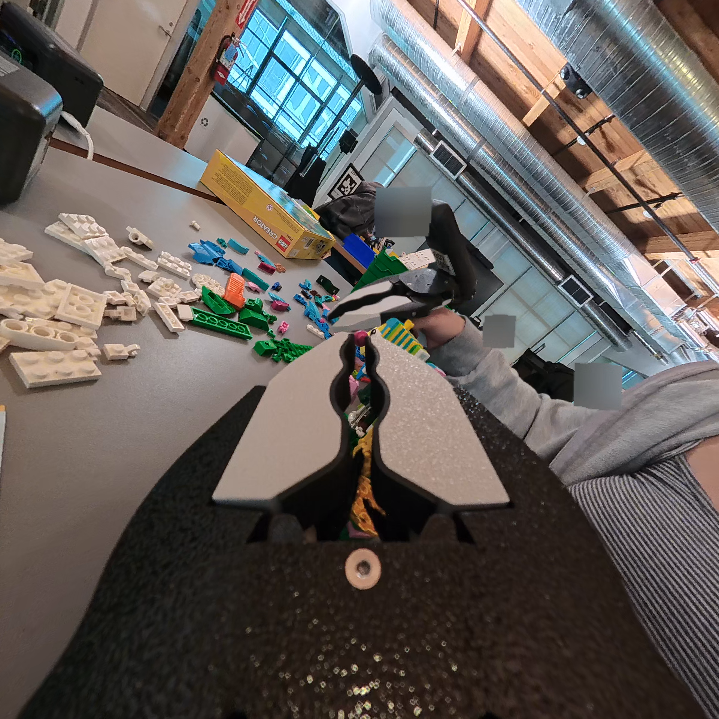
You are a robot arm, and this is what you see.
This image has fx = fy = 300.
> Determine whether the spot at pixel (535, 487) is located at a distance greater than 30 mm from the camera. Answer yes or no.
yes
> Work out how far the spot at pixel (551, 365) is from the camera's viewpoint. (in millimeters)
The spot at pixel (551, 365) sits about 2609 mm away.
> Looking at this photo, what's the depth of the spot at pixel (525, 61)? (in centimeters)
356.8 cm, roughly.
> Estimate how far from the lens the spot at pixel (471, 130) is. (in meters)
4.565 m from the camera.
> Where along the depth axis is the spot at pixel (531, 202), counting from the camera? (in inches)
Close to 187.1 in.
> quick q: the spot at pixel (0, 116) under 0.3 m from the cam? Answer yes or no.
yes
